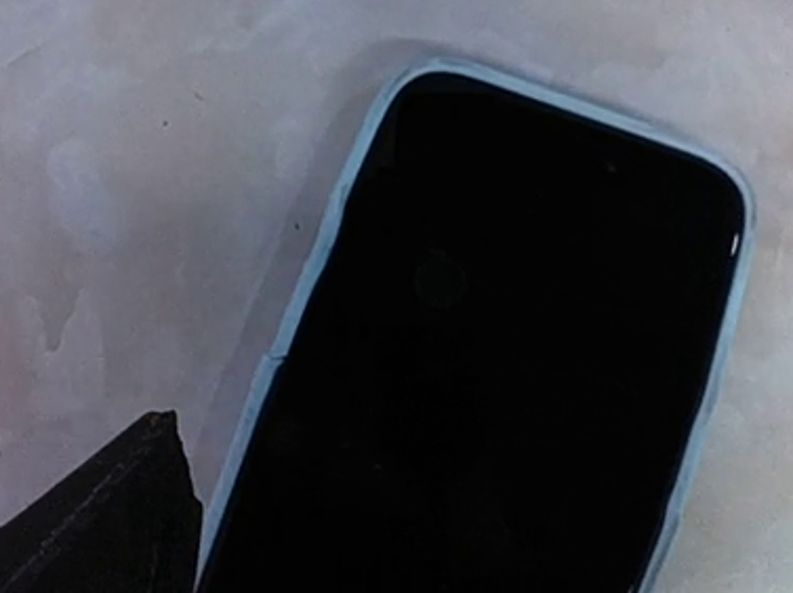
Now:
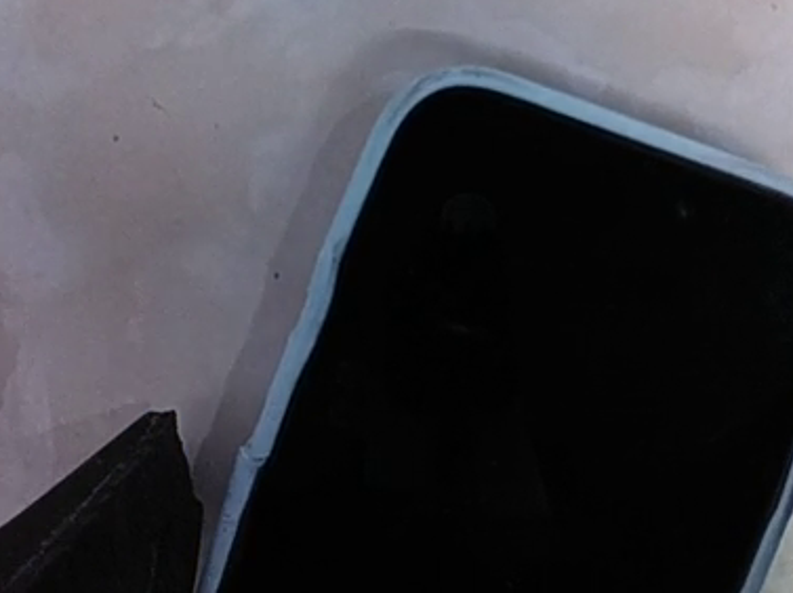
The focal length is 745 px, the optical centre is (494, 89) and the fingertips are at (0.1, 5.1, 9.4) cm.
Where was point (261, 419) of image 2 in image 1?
[280, 329]
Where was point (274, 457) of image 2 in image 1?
[291, 356]
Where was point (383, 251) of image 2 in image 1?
[381, 192]
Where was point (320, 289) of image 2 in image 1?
[330, 222]
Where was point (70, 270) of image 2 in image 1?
[123, 227]
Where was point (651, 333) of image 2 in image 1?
[590, 257]
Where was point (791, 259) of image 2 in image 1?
[700, 205]
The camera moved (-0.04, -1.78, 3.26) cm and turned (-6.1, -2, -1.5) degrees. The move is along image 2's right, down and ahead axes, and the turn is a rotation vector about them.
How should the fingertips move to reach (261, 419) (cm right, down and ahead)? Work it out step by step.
Match in image 1: (280, 329)
Lens distortion: too large to triangulate
Depth by eye ≈ 9.1 cm
Right of the camera ≈ -3.2 cm
Down from the camera ≈ 4.5 cm
From the fingertips = (right, down, depth) - fingertips = (-3.2, 4.5, 9.1) - (0.1, 5.1, 9.4) = (-3.3, -0.6, -0.3) cm
Between the fingers? maybe
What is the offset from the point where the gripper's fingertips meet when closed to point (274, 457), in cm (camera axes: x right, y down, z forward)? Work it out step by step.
Match in image 1: (291, 356)
Lens distortion: too large to triangulate
Depth by eye ≈ 8.8 cm
Right of the camera ≈ -3.0 cm
Down from the camera ≈ 4.9 cm
From the fingertips = (right, down, depth) - fingertips = (-3.0, 4.9, 8.8) - (0.1, 5.1, 9.4) = (-3.1, -0.2, -0.6) cm
Between the fingers? maybe
